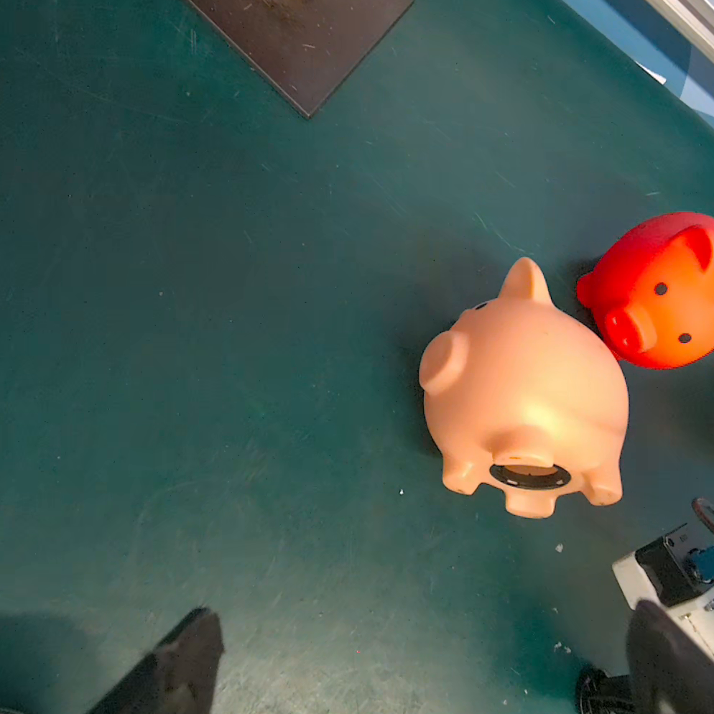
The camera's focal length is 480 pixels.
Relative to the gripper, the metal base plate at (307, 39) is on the left.
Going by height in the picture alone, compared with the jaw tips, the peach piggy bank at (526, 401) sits higher.
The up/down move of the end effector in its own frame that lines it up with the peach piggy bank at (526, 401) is 5.0 centimeters down.
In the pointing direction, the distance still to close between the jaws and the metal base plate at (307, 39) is 29.3 centimeters.
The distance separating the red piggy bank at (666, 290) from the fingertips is 29.0 centimeters.
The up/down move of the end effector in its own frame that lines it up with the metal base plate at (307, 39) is 10.2 centimeters up.
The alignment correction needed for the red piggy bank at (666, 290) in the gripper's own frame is 16.4 centimeters right and 3.9 centimeters down.
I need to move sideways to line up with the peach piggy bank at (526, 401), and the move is 5.1 centimeters right.
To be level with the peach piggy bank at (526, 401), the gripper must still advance 13.4 centimeters.
